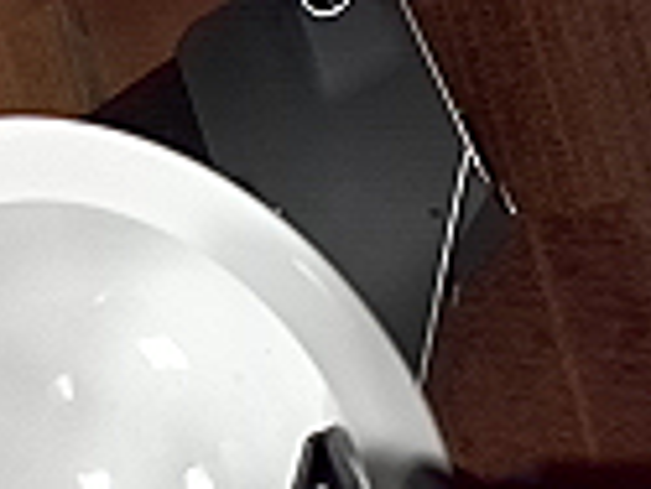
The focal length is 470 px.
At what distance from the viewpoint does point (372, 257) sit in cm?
40.1

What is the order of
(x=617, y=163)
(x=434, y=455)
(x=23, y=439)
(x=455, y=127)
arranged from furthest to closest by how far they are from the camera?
(x=617, y=163)
(x=455, y=127)
(x=23, y=439)
(x=434, y=455)

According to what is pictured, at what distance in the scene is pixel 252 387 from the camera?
0.164 meters

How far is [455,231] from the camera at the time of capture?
38.9 centimetres

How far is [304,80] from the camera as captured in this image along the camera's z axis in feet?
1.415

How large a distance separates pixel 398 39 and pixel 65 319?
13.88 inches

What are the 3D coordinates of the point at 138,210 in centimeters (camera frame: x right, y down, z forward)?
(-5.6, -1.0, 13.7)

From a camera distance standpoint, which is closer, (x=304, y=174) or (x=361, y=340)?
(x=361, y=340)

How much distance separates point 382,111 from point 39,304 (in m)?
0.322

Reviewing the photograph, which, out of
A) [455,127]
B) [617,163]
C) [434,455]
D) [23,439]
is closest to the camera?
[434,455]

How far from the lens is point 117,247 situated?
15.4 centimetres

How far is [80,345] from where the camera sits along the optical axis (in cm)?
16.5

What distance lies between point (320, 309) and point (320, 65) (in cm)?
34.6

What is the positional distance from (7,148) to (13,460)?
0.105 m

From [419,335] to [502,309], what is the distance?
32.3 cm

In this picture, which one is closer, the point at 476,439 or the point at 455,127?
the point at 455,127

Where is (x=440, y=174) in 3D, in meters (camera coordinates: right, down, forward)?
(0.093, -0.058, 0.393)

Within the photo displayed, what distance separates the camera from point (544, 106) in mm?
630

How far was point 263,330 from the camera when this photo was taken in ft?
0.523

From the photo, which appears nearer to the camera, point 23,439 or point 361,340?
point 361,340

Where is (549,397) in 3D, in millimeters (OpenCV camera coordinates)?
(300, 207, 657)

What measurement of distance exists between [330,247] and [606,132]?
1.397ft

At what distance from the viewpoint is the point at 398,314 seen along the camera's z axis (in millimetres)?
392
